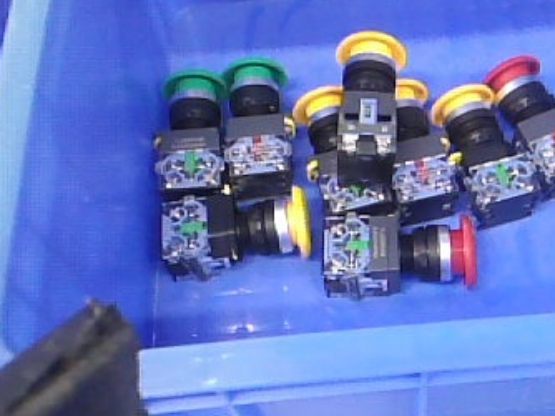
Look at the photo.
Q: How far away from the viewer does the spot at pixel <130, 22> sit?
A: It's roughly 44.2 cm from the lens.
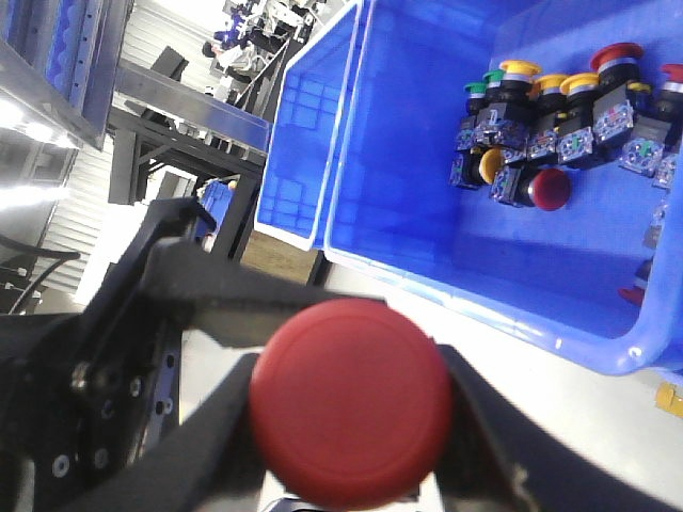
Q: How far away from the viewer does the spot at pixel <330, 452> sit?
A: It's roughly 9.0 cm from the lens.
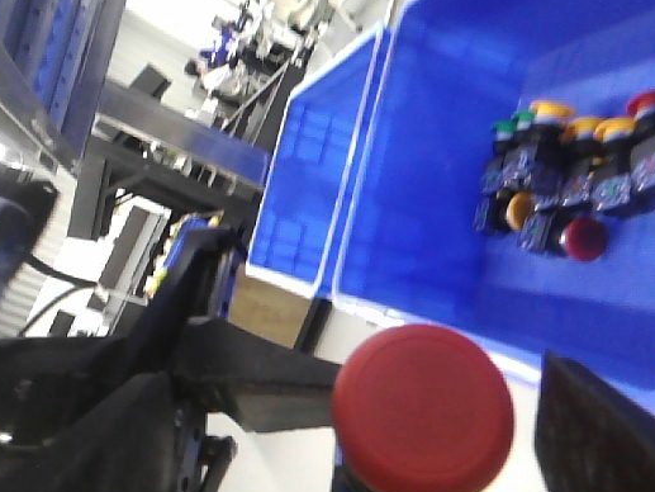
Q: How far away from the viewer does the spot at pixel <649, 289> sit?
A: It's roughly 46.1 cm from the lens.
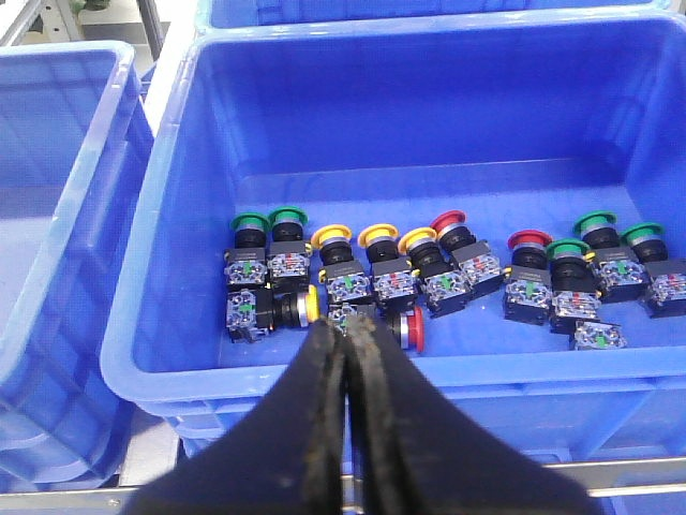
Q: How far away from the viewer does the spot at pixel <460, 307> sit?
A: It's roughly 45.0 cm from the lens.
